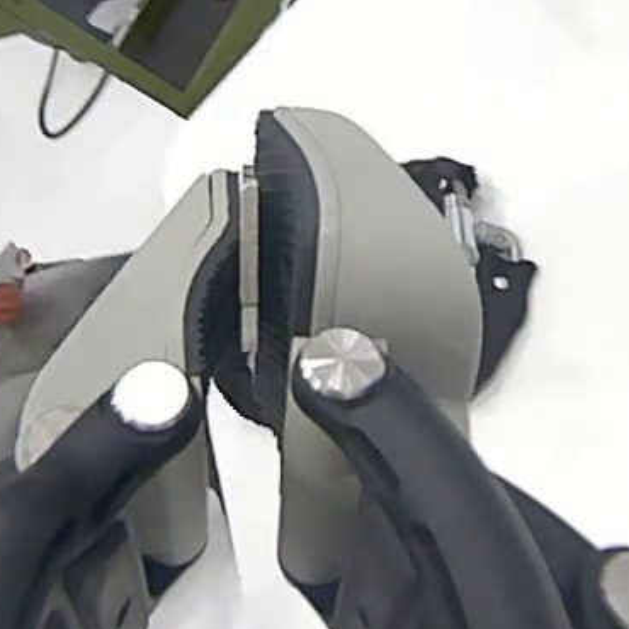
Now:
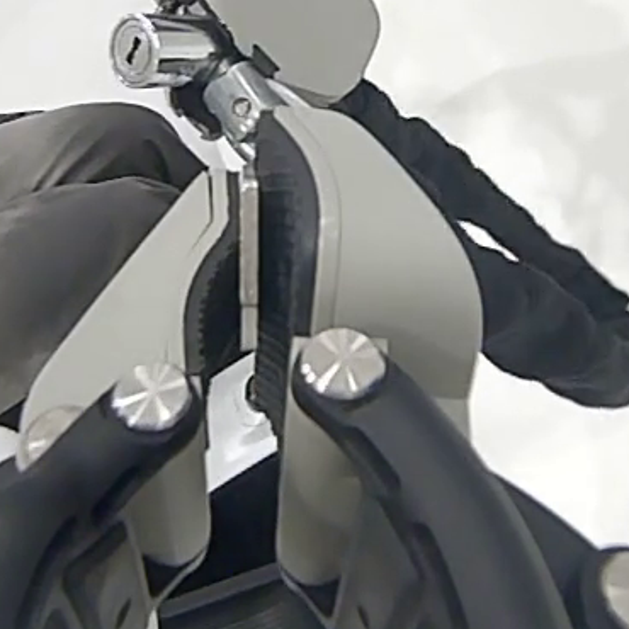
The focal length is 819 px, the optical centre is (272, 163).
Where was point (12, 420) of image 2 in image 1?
hidden
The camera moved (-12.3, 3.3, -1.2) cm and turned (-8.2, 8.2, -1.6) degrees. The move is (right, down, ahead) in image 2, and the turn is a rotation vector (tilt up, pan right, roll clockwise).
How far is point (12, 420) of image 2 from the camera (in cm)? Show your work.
In image 1: hidden, so can't triangulate
Estimated depth ≈ 91.4 cm
